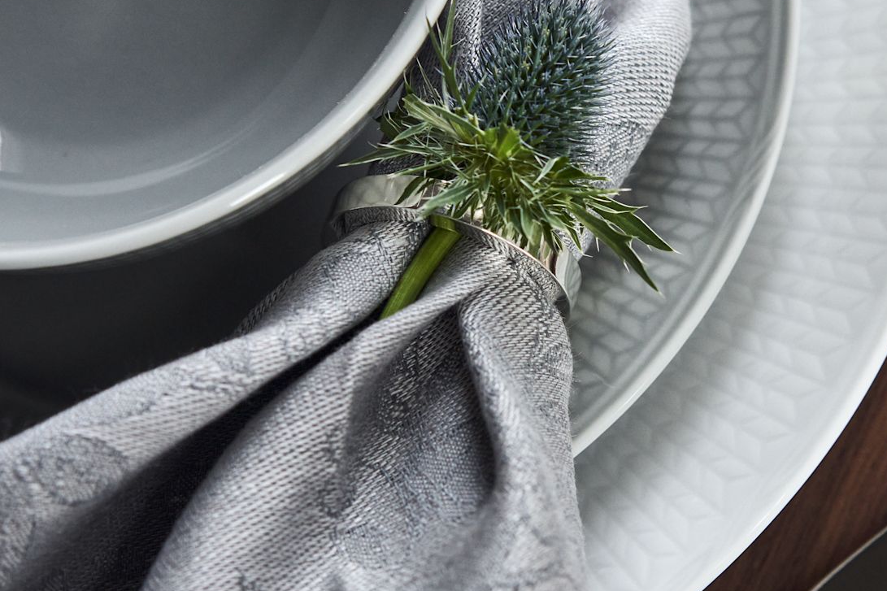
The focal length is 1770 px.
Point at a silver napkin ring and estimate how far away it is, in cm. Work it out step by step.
Position in the image: (408, 211)
Endpoints: (349, 185), (577, 278)
Size in the image = √((577 − 349)² + (278 − 185)²) = 246 px
Real size ≈ 3.8 cm
Depth = focal length × real size / size in the image = 1770 × 3.8 / 246 = 27.3 cm
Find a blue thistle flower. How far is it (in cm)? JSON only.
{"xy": [544, 74], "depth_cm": 27.1}
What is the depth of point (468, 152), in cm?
26.5
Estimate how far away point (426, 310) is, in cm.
25.8
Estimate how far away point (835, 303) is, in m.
0.298
